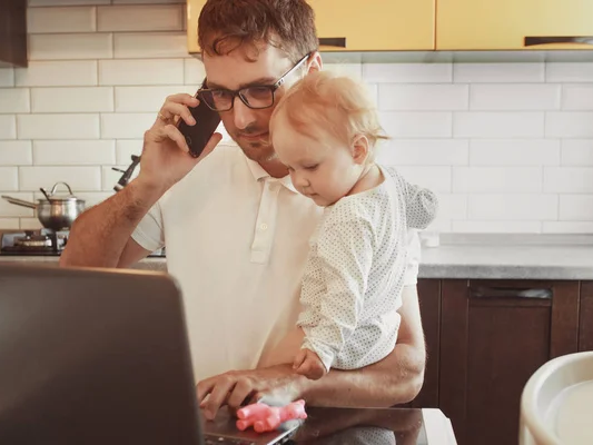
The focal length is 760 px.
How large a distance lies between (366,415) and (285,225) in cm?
60

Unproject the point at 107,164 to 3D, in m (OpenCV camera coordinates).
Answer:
(-0.75, -0.23, 3.02)

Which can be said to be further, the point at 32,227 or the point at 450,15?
the point at 32,227

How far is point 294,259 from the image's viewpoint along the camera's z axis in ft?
4.99

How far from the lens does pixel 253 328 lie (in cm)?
150

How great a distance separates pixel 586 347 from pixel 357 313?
4.77 ft

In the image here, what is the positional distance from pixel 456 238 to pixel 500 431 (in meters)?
0.78

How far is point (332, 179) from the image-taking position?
1350mm

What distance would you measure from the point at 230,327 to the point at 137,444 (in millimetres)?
822

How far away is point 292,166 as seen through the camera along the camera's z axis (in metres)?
1.36

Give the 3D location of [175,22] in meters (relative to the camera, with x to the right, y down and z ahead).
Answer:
(-0.47, -0.77, 2.95)

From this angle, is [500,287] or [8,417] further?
[500,287]

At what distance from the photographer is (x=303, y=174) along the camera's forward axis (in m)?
1.36

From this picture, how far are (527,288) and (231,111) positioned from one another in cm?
133

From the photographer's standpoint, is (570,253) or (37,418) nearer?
(37,418)

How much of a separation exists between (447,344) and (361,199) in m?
1.22

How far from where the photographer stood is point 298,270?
4.96ft

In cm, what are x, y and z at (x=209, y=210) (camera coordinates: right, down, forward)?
(-18, -2, 159)

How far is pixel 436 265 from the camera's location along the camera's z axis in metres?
2.38

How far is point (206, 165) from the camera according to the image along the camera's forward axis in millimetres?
1634

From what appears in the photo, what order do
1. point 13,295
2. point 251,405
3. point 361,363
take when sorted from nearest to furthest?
point 13,295, point 251,405, point 361,363

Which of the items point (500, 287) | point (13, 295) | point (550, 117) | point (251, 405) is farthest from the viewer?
point (550, 117)

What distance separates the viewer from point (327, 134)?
1.33 meters
